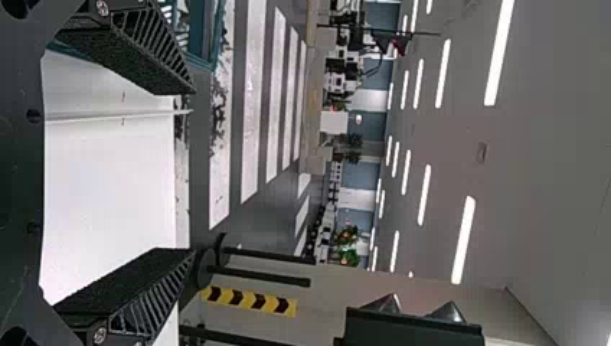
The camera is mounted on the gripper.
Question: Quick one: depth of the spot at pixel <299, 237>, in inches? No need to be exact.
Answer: About 305 in.

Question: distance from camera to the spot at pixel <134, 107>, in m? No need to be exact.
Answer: About 0.52 m.

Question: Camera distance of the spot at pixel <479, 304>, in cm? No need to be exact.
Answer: About 266 cm.

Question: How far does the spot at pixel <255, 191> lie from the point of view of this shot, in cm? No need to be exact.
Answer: About 378 cm.

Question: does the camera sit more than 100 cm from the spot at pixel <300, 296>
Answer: Yes.

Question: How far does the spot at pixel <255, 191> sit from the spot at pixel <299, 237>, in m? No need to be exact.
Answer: About 4.23 m.

